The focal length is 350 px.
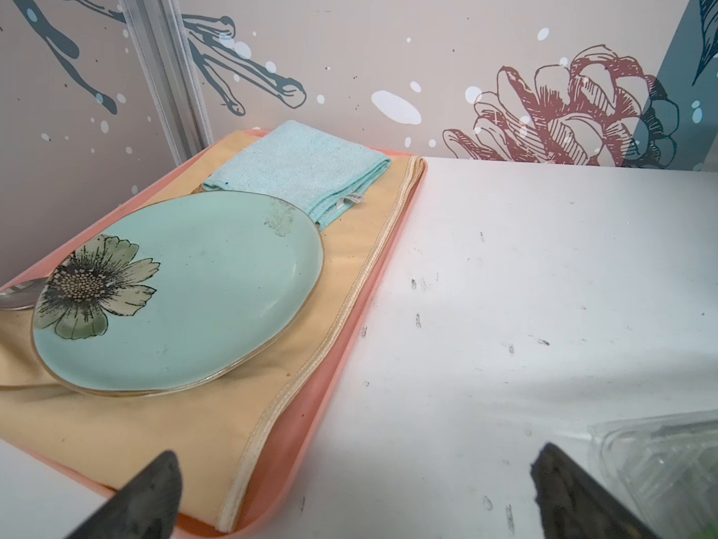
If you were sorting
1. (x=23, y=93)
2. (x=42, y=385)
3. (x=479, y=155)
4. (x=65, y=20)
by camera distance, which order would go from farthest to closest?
(x=479, y=155), (x=65, y=20), (x=23, y=93), (x=42, y=385)

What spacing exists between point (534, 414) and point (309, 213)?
0.227 metres

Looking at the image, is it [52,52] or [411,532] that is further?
[52,52]

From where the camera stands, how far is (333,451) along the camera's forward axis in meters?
0.187

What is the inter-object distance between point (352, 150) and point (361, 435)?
0.296m

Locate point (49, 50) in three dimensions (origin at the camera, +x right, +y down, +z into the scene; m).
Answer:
(-0.279, -0.185, 0.308)

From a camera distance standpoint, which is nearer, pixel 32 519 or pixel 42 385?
pixel 32 519

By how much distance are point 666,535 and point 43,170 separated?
486 millimetres

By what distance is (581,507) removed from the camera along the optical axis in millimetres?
77

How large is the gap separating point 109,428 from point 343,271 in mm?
169

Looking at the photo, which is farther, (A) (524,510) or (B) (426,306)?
(B) (426,306)

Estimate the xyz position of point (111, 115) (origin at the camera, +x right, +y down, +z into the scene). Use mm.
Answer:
(-269, -156, 372)

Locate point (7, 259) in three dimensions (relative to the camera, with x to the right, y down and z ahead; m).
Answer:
(-0.285, -0.007, 0.277)

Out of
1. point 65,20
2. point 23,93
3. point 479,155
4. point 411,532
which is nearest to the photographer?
point 411,532

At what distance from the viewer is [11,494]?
173mm

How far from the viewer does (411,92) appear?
0.408 meters

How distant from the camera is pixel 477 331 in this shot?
244 millimetres

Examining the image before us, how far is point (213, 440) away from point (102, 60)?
0.395 m

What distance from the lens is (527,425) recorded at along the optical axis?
7.76 inches

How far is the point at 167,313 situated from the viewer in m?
0.235

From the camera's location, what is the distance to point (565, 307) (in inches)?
10.20

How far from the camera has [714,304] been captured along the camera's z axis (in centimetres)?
25.9

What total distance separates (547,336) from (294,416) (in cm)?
17.3
